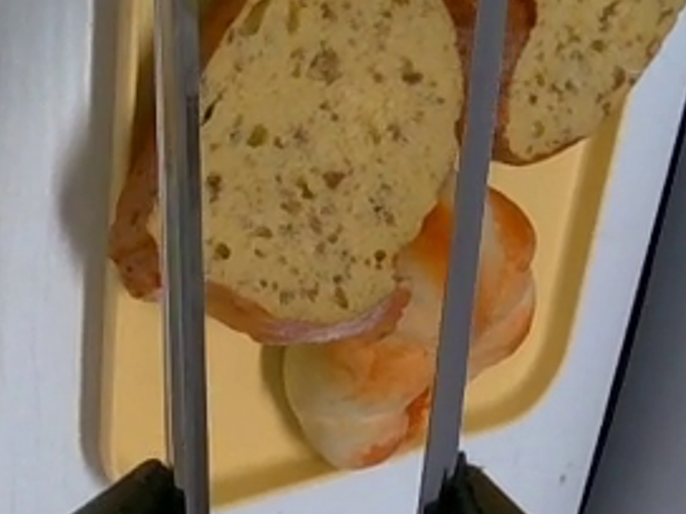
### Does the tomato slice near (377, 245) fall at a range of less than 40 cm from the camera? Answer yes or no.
No tomato slice in this image

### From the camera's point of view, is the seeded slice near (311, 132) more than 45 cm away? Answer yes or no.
No

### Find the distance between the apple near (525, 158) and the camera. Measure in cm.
Not in this picture

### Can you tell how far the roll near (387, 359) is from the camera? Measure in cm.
31.2 cm

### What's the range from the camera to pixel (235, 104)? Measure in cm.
25.6 cm

